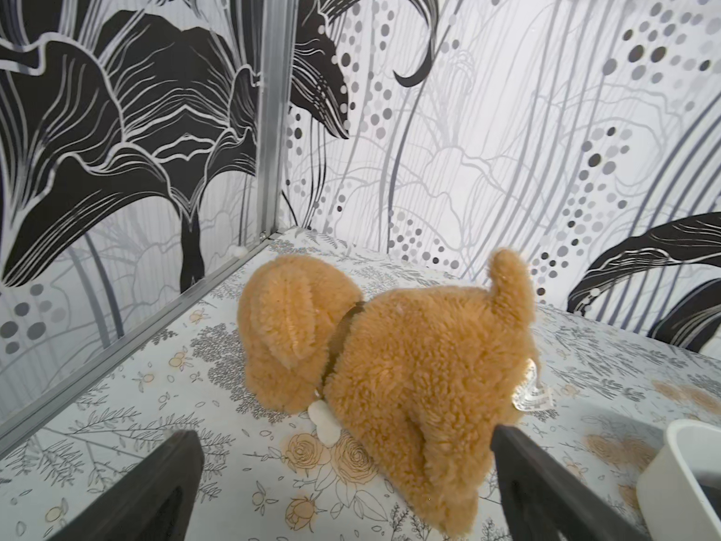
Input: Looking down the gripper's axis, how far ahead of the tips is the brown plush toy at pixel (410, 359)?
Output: 8.8 centimeters.
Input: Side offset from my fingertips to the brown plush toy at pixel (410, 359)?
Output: Should be 4.4 centimeters right.
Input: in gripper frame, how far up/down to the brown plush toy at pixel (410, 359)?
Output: Shift 5.0 centimeters down.
